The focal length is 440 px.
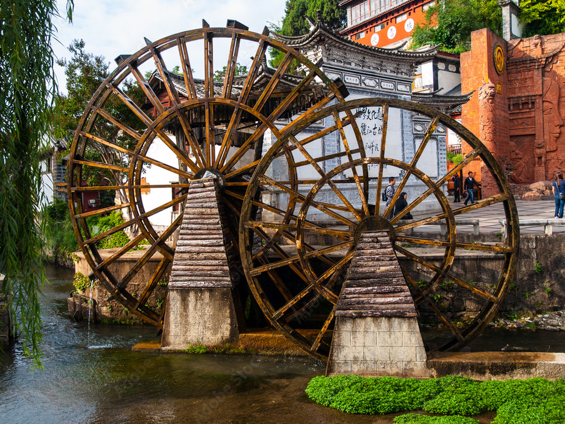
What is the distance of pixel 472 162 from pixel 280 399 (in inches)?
725

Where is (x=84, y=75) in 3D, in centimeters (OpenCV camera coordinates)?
(-577, -397, 1263)

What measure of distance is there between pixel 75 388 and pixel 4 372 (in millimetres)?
1625

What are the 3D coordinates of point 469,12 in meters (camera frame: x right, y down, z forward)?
(10.37, -11.03, 24.08)

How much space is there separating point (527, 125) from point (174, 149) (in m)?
19.8

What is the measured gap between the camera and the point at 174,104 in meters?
7.31

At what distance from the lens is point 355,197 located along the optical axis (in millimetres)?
14681

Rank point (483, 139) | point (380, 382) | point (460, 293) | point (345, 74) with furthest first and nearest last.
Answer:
1. point (483, 139)
2. point (345, 74)
3. point (460, 293)
4. point (380, 382)

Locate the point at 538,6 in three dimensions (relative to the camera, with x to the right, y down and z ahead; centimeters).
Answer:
(1292, -1037, 2195)

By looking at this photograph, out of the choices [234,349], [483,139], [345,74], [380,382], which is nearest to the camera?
[380,382]

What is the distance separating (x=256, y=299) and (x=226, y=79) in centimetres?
378

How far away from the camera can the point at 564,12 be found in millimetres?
21171

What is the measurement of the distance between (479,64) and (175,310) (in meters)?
19.1

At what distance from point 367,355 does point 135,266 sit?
430 cm

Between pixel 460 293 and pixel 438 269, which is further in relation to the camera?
pixel 460 293

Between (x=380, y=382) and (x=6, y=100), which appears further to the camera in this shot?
(x=380, y=382)

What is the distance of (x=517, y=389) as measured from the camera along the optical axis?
196 inches

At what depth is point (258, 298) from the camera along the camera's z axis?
617cm

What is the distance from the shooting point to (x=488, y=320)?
5.98m

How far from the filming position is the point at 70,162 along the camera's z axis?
25.0 ft

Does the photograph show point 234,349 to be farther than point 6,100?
Yes

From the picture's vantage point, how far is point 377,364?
5.43 metres

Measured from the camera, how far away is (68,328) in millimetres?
9116
